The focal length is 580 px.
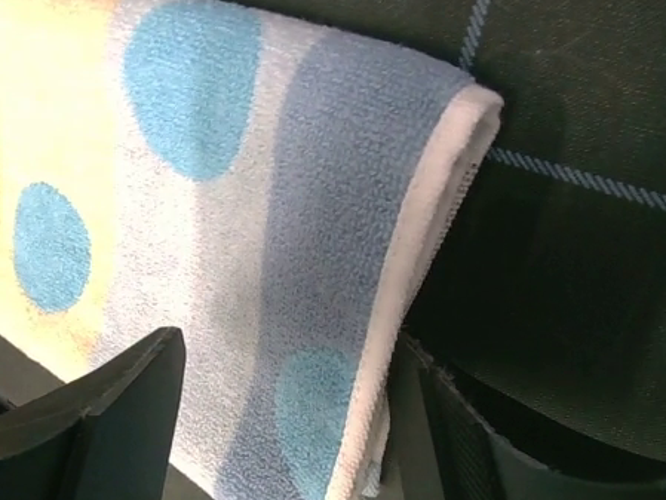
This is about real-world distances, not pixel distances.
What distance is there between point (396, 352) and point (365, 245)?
0.033 metres

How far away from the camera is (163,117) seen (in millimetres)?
147

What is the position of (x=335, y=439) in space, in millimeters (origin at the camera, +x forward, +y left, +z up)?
(142, -1, -47)

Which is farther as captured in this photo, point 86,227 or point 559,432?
point 86,227

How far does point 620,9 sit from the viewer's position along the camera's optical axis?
111mm

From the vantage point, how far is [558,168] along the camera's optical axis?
0.400 feet

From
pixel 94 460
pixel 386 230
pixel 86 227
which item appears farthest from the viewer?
pixel 86 227

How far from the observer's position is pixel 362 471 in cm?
14.5

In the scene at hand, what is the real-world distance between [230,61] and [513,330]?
8.8 cm

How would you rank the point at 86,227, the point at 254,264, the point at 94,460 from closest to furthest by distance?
the point at 94,460 < the point at 254,264 < the point at 86,227

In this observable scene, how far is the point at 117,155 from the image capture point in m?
0.162

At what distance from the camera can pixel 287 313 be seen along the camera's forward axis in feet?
0.468

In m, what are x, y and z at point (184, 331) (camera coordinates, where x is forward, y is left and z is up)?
(0.165, 0.043, -0.024)

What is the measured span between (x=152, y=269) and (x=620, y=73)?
0.411 feet

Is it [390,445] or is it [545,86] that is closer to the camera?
[545,86]

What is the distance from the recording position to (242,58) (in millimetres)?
130

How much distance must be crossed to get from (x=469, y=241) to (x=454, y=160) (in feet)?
0.096

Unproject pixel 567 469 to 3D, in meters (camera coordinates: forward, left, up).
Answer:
(0.072, -0.029, -0.027)

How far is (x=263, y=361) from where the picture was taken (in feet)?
0.495

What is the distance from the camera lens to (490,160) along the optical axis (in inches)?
5.06

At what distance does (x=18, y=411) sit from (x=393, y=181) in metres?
0.079

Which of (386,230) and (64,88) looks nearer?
(386,230)

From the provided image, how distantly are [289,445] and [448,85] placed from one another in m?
0.097
